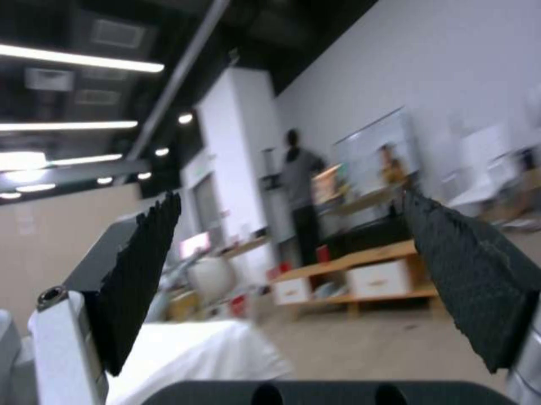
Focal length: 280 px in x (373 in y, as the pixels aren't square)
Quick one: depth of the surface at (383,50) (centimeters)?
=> 496.7 cm
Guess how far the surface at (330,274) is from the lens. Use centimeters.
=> 252.3 cm
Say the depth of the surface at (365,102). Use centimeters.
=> 532.0 cm
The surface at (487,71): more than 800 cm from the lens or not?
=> no
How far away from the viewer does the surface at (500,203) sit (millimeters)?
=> 3449 mm
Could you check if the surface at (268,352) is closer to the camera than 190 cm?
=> yes
